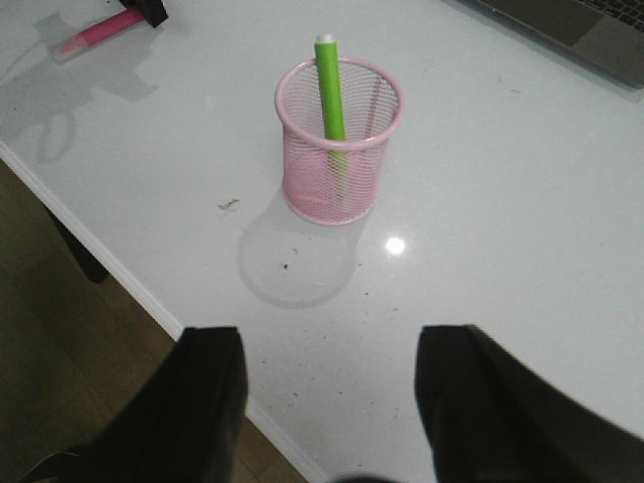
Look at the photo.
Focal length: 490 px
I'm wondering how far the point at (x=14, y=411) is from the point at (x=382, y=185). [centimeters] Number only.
97.7

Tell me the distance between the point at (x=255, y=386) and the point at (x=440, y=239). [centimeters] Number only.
18.2

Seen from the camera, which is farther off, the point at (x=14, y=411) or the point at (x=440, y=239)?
point at (x=14, y=411)

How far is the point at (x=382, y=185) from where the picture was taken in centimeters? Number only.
42.3

